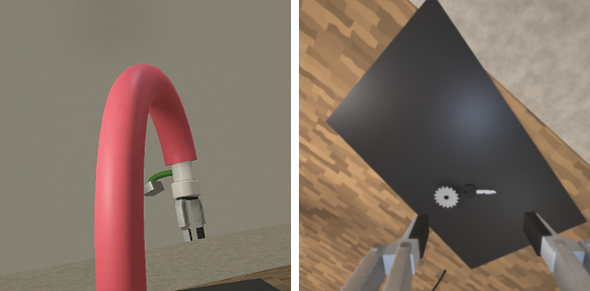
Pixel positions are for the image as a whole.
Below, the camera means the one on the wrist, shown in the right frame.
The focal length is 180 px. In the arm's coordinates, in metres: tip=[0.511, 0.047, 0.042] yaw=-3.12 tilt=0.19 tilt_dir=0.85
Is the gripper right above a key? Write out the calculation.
Key: at (474, 191)
Going straight down, the gripper lands at: (479, 159)
Offset right in the image ≈ -0.007 m
Offset up in the image ≈ -0.048 m
Image right, in the arm's axes = (cos(yaw), sin(yaw)) = (cos(-3.12), sin(-3.12)) = (-1.000, -0.022)
Image up, in the arm's axes = (-sin(yaw), cos(yaw)) = (0.022, -1.000)
Move = offset right * image right + offset up * image up = -0.007 * (-1.000, -0.022) + (-0.048) * (0.022, -1.000) = (0.006, 0.048) m
Target = tip + move = (0.511, 0.047) + (0.006, 0.048) = (0.517, 0.095) m
Length of the move = sqrt(0.006^2 + 0.048^2) = 0.048 m
Lined up (within 0.02 m)? 0.048 >= 0.02, so no
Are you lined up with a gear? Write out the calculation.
Gear: at (448, 192)
Going straight down, the gripper lands at: (479, 159)
Offset right in the image ≈ -0.043 m
Offset up in the image ≈ -0.048 m
Image right, in the arm's axes = (cos(yaw), sin(yaw)) = (cos(-3.12), sin(-3.12)) = (-1.000, -0.022)
Image up, in the arm's axes = (-sin(yaw), cos(yaw)) = (0.022, -1.000)
Move = offset right * image right + offset up * image up = -0.043 * (-1.000, -0.022) + (-0.048) * (0.022, -1.000) = (0.042, 0.049) m
Target = tip + move = (0.511, 0.047) + (0.042, 0.049) = (0.553, 0.096) m
Length of the move = sqrt(0.042^2 + 0.049^2) = 0.065 m
Lined up (within 0.02 m)? 0.065 >= 0.02, so no
